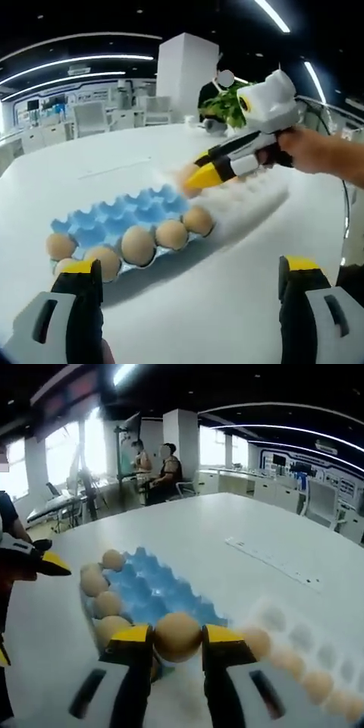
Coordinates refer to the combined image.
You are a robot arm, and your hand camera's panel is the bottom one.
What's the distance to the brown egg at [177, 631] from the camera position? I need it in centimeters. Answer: 10
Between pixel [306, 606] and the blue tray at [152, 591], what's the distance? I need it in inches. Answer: 11
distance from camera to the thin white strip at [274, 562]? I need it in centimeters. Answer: 33
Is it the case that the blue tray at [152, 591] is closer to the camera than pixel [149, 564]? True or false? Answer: True
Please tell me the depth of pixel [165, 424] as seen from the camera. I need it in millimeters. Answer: 3627
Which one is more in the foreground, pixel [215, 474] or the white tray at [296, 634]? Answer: white tray at [296, 634]
